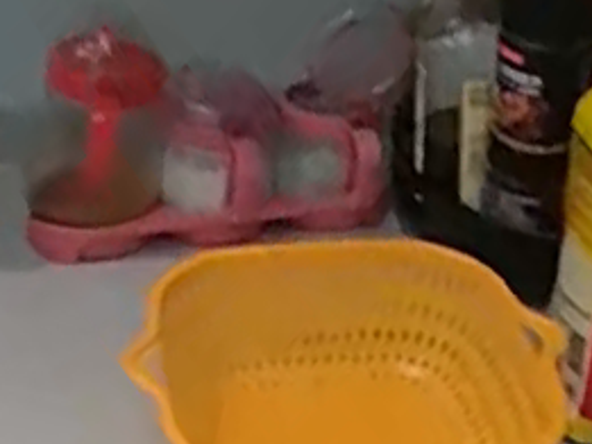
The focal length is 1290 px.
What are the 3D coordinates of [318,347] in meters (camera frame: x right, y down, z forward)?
(0.015, 0.082, 0.838)

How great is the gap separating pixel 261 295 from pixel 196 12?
62.8cm

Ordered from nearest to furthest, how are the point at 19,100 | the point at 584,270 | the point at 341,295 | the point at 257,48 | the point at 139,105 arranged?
the point at 584,270 → the point at 341,295 → the point at 139,105 → the point at 19,100 → the point at 257,48

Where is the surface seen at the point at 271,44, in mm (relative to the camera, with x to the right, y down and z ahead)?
(-28, -202, 1461)

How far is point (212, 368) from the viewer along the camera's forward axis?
2.681ft

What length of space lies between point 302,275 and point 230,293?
5.4 centimetres

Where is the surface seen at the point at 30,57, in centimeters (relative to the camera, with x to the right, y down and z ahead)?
(-24.0, -14.9, 117.4)

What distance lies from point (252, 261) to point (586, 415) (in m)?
0.230

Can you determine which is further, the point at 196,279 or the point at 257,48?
the point at 257,48

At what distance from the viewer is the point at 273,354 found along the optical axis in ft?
2.723

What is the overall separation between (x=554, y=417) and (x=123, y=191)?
0.411 metres

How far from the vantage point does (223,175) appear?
3.172 ft

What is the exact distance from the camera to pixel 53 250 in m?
1.004

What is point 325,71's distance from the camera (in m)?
0.972

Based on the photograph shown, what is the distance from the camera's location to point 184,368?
2.657 feet

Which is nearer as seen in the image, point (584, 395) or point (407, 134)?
point (584, 395)

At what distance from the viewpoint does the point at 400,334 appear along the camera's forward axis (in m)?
0.858

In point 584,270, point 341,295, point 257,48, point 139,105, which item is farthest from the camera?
point 257,48

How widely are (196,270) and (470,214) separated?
0.804 feet

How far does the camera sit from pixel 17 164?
1120mm

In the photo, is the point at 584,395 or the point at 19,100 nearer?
the point at 584,395

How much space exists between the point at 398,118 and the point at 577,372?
266mm

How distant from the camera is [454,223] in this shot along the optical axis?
3.148 feet
